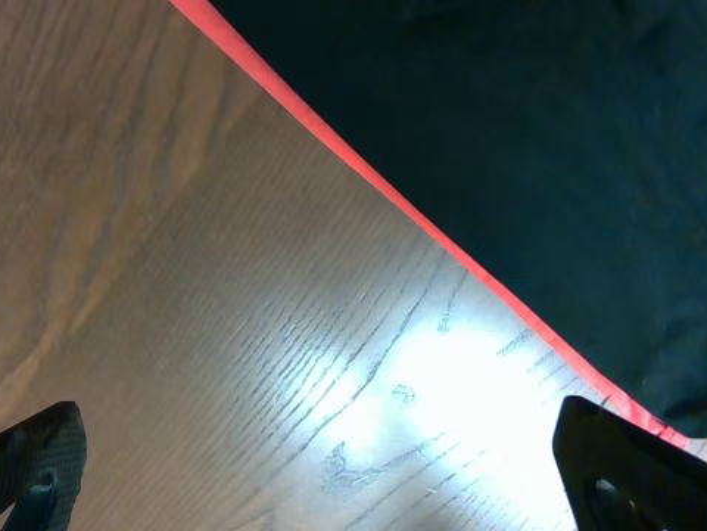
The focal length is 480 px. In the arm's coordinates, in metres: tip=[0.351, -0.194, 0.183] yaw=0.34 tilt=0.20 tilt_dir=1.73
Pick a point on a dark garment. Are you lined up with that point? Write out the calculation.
Dark garment: at (573, 124)
Spot straight below the gripper: (305, 248)
Error right in the picture: about 0.148 m
Error up in the picture: about 0.071 m
Picture right, in the arm's axes = (cos(yaw), sin(yaw)) = (cos(0.34), sin(0.34)) = (0.943, 0.333)
Picture up, in the arm's axes = (-sin(yaw), cos(yaw)) = (-0.333, 0.943)
Move = error right * picture right + error up * picture up = 0.148 * (0.943, 0.333) + 0.071 * (-0.333, 0.943) = (0.116, 0.116) m
Target = tip + move = (0.351, -0.194) + (0.116, 0.116) = (0.467, -0.078) m
Distance to move = sqrt(0.116^2 + 0.116^2) = 0.164 m
Lined up (within 0.02 m)? 0.164 >= 0.02, so no
